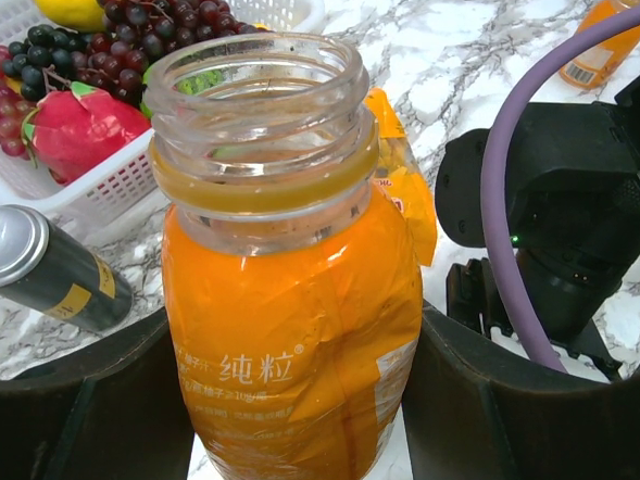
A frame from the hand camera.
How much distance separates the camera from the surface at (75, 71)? roughly 0.42m
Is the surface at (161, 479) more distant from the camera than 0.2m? no
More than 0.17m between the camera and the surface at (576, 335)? yes
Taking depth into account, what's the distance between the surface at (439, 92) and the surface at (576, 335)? roughly 0.35m
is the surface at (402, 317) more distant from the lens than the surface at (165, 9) no
